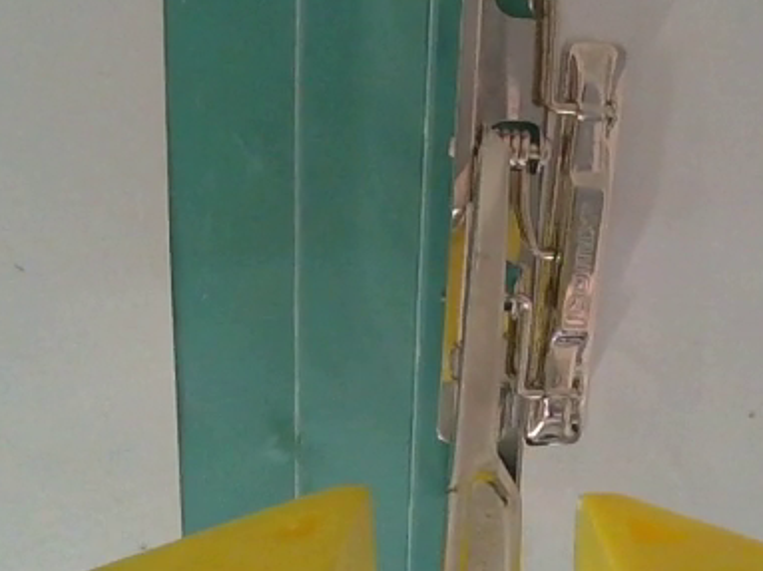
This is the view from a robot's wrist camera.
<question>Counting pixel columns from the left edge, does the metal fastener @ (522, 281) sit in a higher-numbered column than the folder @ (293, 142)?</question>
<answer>yes</answer>
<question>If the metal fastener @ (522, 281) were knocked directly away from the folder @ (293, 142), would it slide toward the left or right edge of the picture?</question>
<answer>right</answer>
